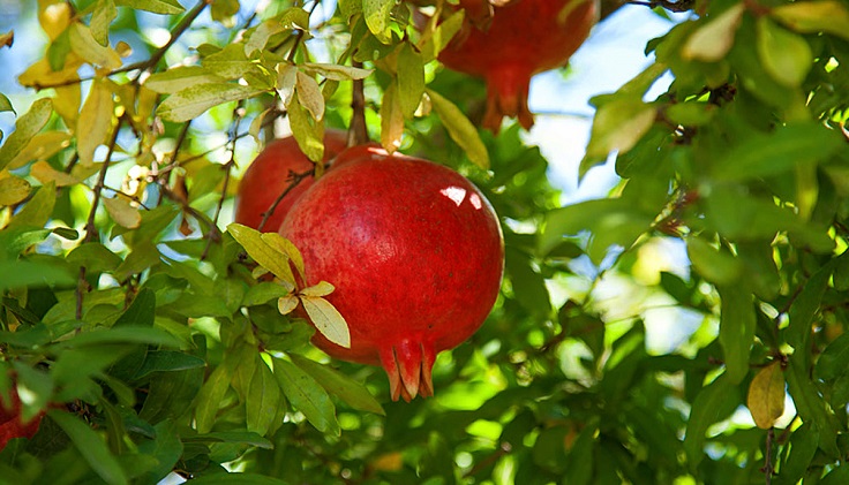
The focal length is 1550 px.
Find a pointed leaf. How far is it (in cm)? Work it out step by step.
Location: (202, 99)
Opposite edges: (157, 112), (262, 90)
Size in pixels = sqrt((262 - 157)^2 + (112 - 90)^2) = 107 px
Real size: about 4.4 cm
Depth = focal length * real size / size in pixels = 1550 * 4.4 / 107 = 63.7 cm
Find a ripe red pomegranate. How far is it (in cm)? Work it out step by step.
Location: (398, 260)
Opposite edges: (357, 148), (433, 392)
Size in pixels = sqrt((433 - 357)^2 + (392 - 148)^2) = 256 px
Real size: about 10.4 cm
Depth = focal length * real size / size in pixels = 1550 * 10.4 / 256 = 63.0 cm
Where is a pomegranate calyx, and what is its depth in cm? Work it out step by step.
Location: (408, 369)
Opposite edges: (406, 340), (412, 399)
Size in pixels = sqrt((412 - 406)^2 + (399 - 340)^2) = 59 px
Real size: about 2.5 cm
Depth = focal length * real size / size in pixels = 1550 * 2.5 / 59 = 65.7 cm
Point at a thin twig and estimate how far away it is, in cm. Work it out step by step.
Location: (100, 186)
Opposite edges: (87, 241), (119, 118)
Size in pixels = sqrt((119 - 87)^2 + (241 - 118)^2) = 127 px
Real size: about 5.8 cm
Depth = focal length * real size / size in pixels = 1550 * 5.8 / 127 = 70.8 cm
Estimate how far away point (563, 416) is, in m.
0.831
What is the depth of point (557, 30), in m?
0.768
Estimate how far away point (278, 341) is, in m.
0.659
